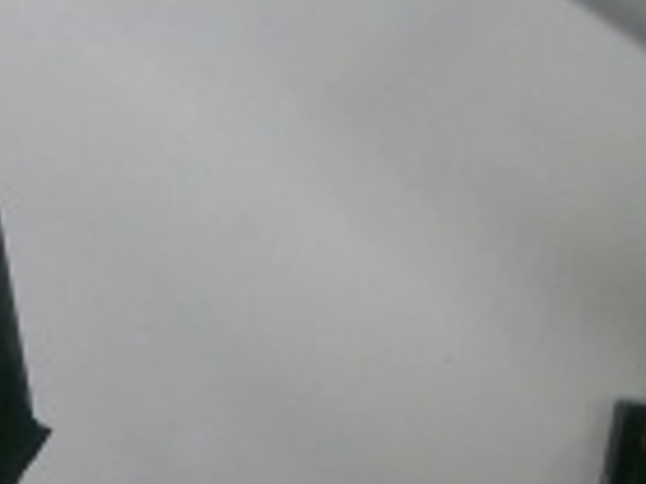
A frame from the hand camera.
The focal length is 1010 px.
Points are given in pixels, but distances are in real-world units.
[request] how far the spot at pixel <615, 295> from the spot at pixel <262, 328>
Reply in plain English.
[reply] Straight-line distance, the spot at pixel <615, 295> to the spot at pixel <262, 328>: 5.6 centimetres.
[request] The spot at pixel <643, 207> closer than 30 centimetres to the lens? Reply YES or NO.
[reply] YES
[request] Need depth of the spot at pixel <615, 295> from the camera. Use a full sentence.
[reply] In camera coordinates, the spot at pixel <615, 295> has a depth of 14.7 centimetres.
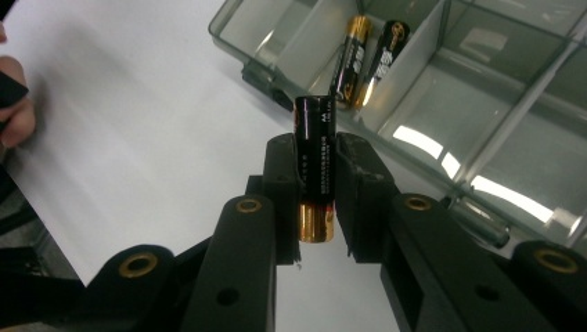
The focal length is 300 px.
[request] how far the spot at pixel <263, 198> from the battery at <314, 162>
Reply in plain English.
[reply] Straight-line distance, the spot at pixel <263, 198> to the battery at <314, 162>: 2.4 centimetres.
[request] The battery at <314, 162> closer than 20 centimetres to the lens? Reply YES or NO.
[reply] YES
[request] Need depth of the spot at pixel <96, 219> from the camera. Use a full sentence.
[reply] In camera coordinates, the spot at pixel <96, 219> has a depth of 21.4 centimetres.
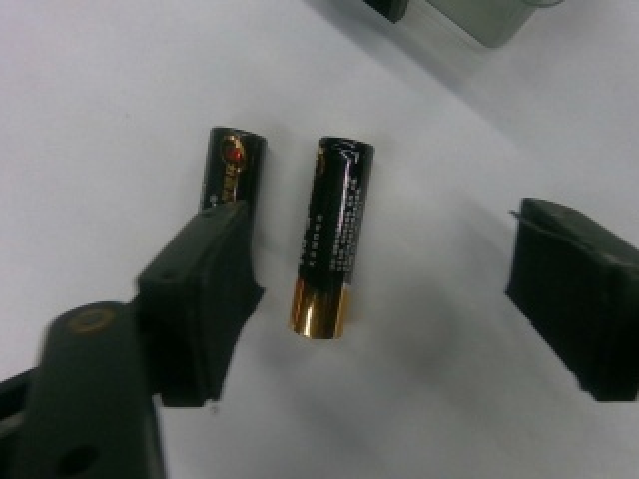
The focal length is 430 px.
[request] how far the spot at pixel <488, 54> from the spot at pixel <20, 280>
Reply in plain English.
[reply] Straight-line distance, the spot at pixel <488, 54> to the spot at pixel <20, 280>: 14.0 centimetres.
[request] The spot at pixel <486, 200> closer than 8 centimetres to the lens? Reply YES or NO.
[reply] NO
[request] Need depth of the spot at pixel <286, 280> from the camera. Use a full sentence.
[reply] In camera coordinates, the spot at pixel <286, 280> has a depth of 11.7 centimetres.
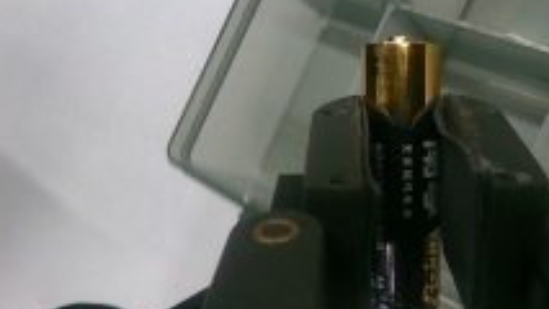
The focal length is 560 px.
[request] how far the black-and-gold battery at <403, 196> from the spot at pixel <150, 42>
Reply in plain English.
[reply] Straight-line distance, the black-and-gold battery at <403, 196> to the spot at pixel <150, 42>: 17.9 centimetres.
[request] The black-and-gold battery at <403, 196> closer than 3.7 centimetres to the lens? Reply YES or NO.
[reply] NO
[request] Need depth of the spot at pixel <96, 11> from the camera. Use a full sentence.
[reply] In camera coordinates, the spot at pixel <96, 11> has a depth of 27.0 centimetres.
